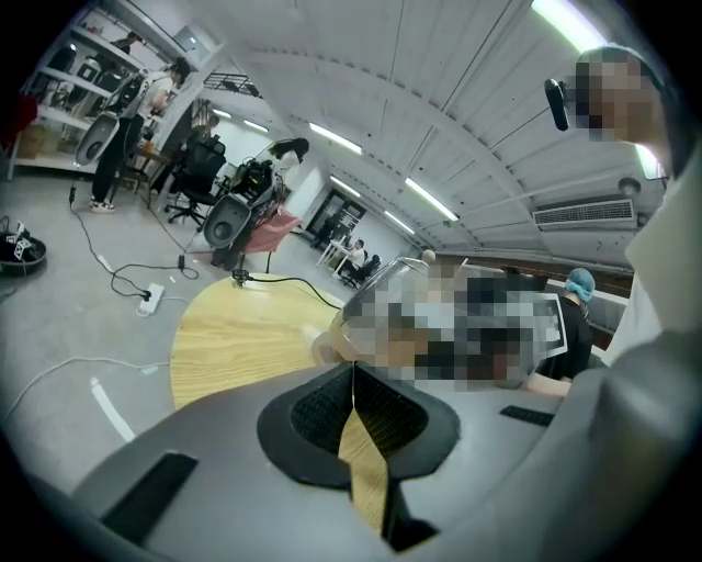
**Question:** How far off is the point at (x=335, y=128) from whoever took this picture?
Options: 5.4 meters | 2.9 meters | 18.5 meters | 10.0 meters
**Answer:** 2.9 meters

**Question:** Which has the lower depth value, the point at (x=388, y=149) or the point at (x=487, y=183)?
Options: the point at (x=487, y=183) | the point at (x=388, y=149)
**Answer:** the point at (x=487, y=183)

**Question:** What depth would a depth sensor at the camera report for the point at (x=341, y=200)?
Options: 5.1 meters | 3.5 meters | 2.4 meters
**Answer:** 5.1 meters

**Question:** Compare the point at (x=358, y=273) with the point at (x=292, y=363): which one is closer to the camera?
Options: the point at (x=358, y=273) | the point at (x=292, y=363)
**Answer:** the point at (x=292, y=363)

**Question:** What distance is the point at (x=386, y=135) from the camera at?
Options: 1.3 meters | 0.8 meters | 2.4 meters | 0.4 meters
**Answer:** 2.4 meters

